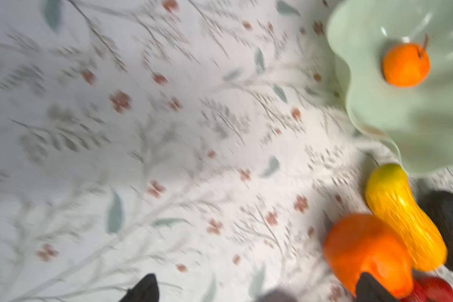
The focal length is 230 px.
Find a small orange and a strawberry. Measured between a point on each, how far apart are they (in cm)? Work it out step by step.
Small orange: at (363, 246), depth ≈ 20.0 cm
Strawberry: at (441, 299), depth ≈ 25.1 cm
Offset across the image ≈ 13.1 cm
Depth offset = 25.1 - 20.0 = 5.1 cm
Straight-line distance = sqrt(offset across the image^2 + depth offset^2) = sqrt(13.1^2 + 5.1^2) = 14.1 cm
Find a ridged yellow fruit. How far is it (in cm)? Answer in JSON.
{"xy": [388, 195], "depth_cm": 24.3}
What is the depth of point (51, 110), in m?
0.19
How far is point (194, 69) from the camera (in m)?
0.23
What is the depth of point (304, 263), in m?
0.24
